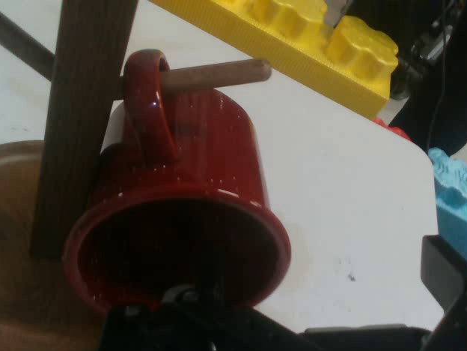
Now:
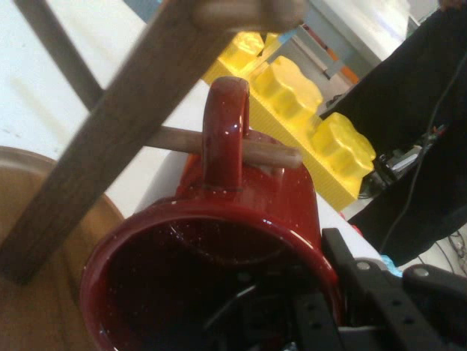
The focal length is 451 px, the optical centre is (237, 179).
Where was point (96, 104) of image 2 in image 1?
[52, 72]
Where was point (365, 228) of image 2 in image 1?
[407, 127]
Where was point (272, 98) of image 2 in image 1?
[274, 21]
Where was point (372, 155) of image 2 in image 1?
[394, 49]
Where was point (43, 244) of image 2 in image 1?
[65, 220]
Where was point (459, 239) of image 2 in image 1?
out of view
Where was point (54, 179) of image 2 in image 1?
[46, 157]
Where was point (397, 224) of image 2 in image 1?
[439, 113]
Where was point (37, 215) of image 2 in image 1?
[48, 195]
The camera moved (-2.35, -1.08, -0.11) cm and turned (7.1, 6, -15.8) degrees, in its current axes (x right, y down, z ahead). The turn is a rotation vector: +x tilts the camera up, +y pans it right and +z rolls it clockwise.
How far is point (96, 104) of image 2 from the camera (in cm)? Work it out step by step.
Same point in image 1: (52, 72)
Lens distortion: small
With the camera's turn undone = (52, 72) rotated by (-7.1, -6, 15.8) degrees = (31, 72)
Shift in x = 31 - 96 = -65 px
Pixels from centre = 31 - 237 = -206 px
Depth = (focal length * move right - pixels from centre * move ahead) / shift = (451 * (-2.35) - (-206) * (-0.11)) / (-65) = (-1059.85 - 22.66) / (-65) = -1082.51 / (-65) = 16.7 cm
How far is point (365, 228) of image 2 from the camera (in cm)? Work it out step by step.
Same point in image 1: (407, 127)
Lens distortion: small
With the camera's turn undone = (407, 127) rotated by (-7.1, -6, 15.8) degrees = (355, 223)
Shift in x = 355 - 365 = -10 px
Pixels from centre = 355 - 237 = 118 px
Depth = (focal length * move right - pixels from centre * move ahead) / shift = (451 * (-2.35) - 118 * (-0.11)) / (-10) = (-1059.85 - (-12.98)) / (-10) = -1046.87 / (-10) = 104.7 cm
